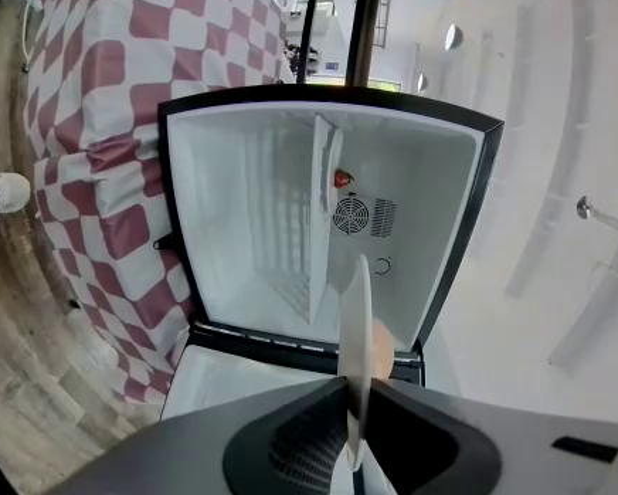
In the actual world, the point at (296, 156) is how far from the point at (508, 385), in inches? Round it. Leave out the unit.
106
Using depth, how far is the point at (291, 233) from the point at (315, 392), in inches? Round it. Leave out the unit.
18
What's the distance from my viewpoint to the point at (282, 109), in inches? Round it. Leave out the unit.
10
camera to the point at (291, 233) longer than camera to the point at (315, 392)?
Yep
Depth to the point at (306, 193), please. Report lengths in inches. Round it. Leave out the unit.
19
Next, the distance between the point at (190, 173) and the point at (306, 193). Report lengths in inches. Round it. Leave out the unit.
9
